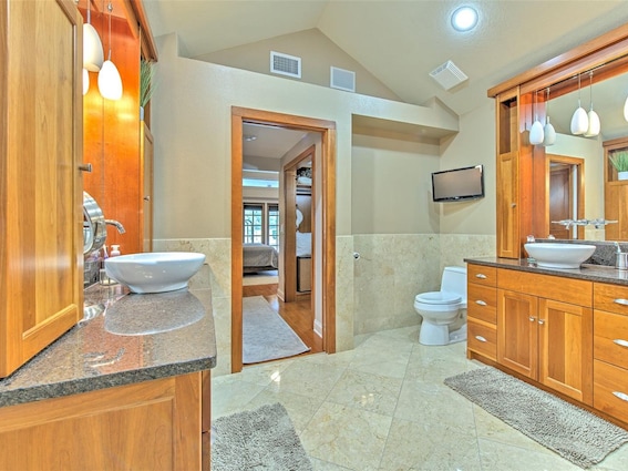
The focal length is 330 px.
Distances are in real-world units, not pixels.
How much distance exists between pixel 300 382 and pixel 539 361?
5.49 feet

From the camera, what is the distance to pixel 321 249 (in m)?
3.19

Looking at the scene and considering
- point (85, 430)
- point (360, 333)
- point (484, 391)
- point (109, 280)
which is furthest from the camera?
point (360, 333)

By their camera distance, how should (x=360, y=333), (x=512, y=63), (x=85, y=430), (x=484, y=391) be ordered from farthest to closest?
(x=360, y=333) > (x=512, y=63) > (x=484, y=391) > (x=85, y=430)

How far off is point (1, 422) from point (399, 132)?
365 centimetres

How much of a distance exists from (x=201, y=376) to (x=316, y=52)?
3.22 metres

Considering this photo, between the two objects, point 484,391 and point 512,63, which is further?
point 512,63

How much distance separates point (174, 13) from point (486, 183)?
302cm

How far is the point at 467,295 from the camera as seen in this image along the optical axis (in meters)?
2.78

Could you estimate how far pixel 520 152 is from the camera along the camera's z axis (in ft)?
9.13

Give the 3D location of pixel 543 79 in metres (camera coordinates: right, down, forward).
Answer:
(1.87, -1.27, 2.57)

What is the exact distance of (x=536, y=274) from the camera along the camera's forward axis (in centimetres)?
218

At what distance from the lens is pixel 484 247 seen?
10.6 ft

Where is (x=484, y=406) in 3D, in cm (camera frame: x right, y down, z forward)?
(108, 108, 201)

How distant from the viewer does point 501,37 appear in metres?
2.50

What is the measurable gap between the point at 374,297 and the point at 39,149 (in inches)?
124

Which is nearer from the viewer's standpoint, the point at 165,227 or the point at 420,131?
the point at 165,227

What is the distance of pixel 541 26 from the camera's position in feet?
7.56

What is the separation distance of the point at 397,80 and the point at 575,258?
2.34 metres

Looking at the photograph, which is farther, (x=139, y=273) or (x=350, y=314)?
(x=350, y=314)

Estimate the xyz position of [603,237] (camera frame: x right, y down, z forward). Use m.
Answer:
(2.18, 0.02, 2.35)

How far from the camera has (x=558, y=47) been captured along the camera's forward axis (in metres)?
2.41

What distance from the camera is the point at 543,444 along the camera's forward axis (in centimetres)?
163
